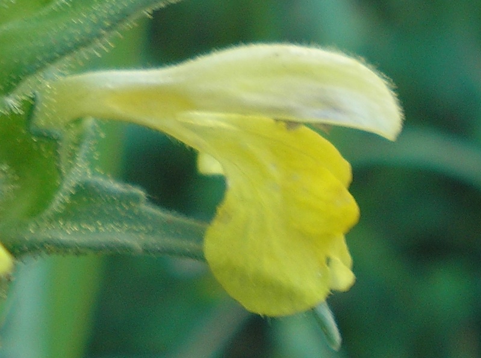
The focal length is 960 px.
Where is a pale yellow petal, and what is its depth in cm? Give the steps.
Location: (237, 89)
Opposite edges: (41, 92), (391, 89)
Apparent span = sqrt((391 - 41)^2 + (92 - 89)^2) = 350 px
Physical span: about 1.6 cm
Depth = focal length * physical span / apparent span = 960 * 1.6 / 350 = 4.4 cm
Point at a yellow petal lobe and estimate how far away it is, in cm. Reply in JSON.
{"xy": [276, 213], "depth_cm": 4.4}
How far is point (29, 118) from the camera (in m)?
0.042
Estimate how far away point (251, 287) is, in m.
0.044
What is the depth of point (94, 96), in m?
0.044
